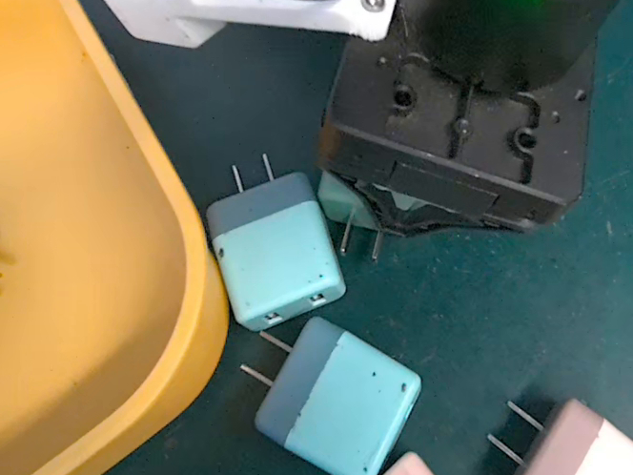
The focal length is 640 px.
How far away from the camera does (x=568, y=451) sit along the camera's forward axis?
202 millimetres

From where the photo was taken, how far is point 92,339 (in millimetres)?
270

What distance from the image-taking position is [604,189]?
0.804 feet

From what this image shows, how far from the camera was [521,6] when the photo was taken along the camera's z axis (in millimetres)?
127

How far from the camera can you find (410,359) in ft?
0.809

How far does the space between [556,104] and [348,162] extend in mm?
55

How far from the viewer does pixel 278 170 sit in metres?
0.275

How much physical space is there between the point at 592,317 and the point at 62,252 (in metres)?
0.210

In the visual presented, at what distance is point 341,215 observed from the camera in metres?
0.248

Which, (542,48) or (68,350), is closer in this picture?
(542,48)

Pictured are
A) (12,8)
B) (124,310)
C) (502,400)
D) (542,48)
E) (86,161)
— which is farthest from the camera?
(12,8)

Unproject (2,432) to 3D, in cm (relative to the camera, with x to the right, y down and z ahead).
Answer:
(-10.8, 6.3, 26.8)

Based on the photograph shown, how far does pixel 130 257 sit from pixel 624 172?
203 millimetres

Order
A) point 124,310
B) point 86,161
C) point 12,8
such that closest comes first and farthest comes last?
point 124,310
point 86,161
point 12,8

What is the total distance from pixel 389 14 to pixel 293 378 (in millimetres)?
123

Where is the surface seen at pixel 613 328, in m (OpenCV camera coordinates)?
(0.114, 0.033, 0.232)

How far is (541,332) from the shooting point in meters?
0.238

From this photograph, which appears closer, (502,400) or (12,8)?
(502,400)

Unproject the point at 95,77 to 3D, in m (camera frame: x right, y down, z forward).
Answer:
(-0.093, -0.067, 0.301)

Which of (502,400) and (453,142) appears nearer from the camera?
(453,142)

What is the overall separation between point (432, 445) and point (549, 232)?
0.287 feet

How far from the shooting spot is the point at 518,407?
8.76 inches

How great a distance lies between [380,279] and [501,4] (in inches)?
5.56
